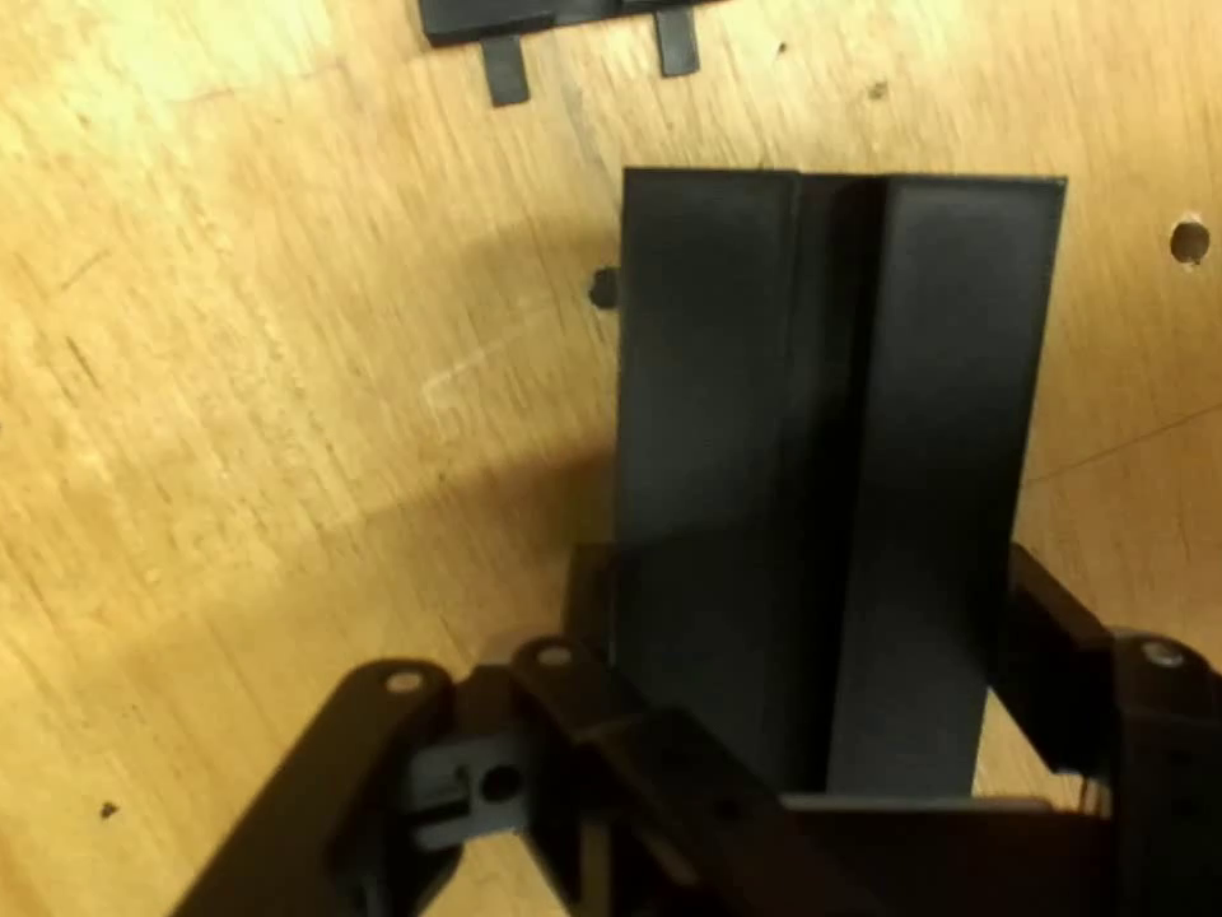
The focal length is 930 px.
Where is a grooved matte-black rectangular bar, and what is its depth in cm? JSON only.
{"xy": [969, 233], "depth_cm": 13.2}
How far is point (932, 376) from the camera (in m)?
0.137
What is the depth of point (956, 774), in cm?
15.7
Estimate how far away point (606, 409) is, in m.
0.208
